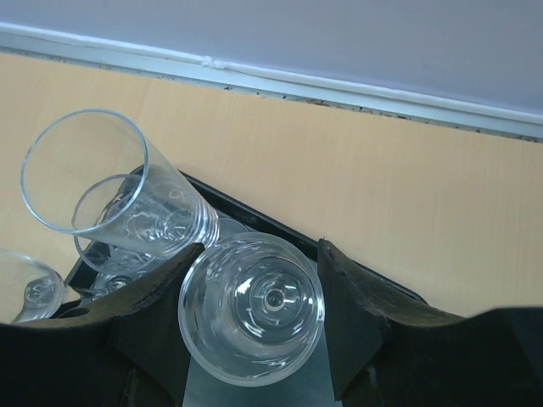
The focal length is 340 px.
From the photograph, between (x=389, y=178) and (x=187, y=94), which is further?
(x=187, y=94)

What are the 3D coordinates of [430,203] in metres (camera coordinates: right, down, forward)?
(0.167, -0.002, 0.354)

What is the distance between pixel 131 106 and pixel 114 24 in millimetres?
103

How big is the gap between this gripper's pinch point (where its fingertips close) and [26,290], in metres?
0.170

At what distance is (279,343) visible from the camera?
0.126 meters

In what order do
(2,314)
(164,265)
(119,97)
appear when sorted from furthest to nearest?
(119,97)
(2,314)
(164,265)

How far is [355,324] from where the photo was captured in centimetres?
8.1

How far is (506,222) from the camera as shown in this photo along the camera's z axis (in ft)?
1.130

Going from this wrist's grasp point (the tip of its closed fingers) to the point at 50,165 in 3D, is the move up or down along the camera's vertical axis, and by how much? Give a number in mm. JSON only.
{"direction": "up", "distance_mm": 34}

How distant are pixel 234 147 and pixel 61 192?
0.266m

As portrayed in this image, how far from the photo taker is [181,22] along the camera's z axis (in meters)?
0.376

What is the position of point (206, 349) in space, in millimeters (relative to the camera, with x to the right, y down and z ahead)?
(-23, 51, 117)

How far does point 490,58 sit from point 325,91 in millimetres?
171

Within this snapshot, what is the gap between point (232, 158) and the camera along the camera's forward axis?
1.246 feet

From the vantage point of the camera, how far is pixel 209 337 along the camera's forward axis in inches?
4.72

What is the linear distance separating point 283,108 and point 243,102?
0.162ft

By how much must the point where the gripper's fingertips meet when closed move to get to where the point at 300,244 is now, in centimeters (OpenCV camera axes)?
(3.3, 1.9, 18.3)

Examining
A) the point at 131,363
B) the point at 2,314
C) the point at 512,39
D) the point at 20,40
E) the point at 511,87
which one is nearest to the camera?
the point at 131,363

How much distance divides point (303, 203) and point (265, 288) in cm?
23.4

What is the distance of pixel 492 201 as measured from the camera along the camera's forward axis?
351 millimetres

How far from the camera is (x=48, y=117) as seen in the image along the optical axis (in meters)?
0.407

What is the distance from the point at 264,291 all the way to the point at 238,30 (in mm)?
328

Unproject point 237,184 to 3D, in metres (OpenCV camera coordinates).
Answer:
(-0.039, -0.024, 0.372)

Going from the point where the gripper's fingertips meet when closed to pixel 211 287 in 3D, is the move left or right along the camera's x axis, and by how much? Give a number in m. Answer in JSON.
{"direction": "left", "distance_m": 0.018}

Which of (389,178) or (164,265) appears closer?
(164,265)

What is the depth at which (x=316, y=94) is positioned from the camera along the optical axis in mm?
407
